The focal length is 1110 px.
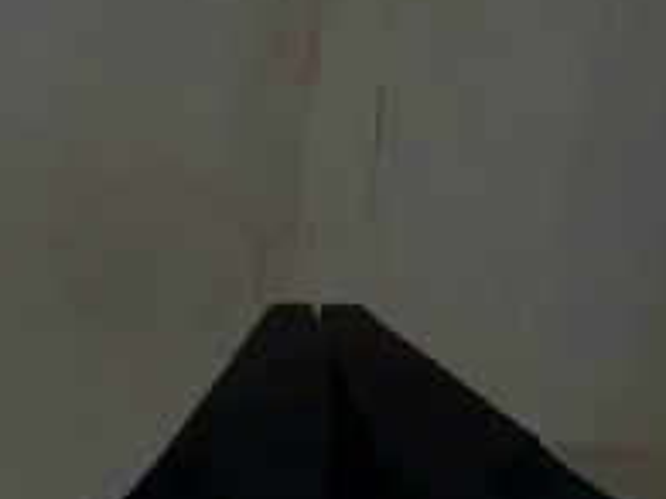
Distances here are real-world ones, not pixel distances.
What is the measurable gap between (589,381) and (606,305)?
0.016 meters

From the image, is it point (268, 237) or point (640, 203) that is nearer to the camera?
point (268, 237)

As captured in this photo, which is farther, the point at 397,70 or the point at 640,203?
the point at 640,203

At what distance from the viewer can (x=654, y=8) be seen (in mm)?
229

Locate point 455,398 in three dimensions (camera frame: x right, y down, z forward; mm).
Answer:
(9, 11, 86)

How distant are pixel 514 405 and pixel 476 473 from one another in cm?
15.7

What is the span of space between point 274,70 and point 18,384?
2.86 inches

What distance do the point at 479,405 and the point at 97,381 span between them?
12.5cm

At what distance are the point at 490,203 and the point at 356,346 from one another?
0.129m

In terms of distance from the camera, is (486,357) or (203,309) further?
(486,357)

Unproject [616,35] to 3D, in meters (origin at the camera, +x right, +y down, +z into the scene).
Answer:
(0.056, -0.043, 0.226)

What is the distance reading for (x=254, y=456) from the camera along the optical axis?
7.3cm

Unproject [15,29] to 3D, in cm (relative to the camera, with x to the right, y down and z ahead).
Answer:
(-5.5, -3.8, 18.5)

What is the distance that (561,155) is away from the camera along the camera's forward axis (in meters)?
0.225

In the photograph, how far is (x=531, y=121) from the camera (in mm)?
222

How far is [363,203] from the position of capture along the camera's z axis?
212 mm

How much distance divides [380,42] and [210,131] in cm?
3.7

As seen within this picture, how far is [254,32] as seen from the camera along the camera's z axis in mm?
200

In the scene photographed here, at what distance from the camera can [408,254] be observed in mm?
216

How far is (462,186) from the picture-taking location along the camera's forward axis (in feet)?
0.716

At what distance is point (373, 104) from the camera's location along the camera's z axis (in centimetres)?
21.0
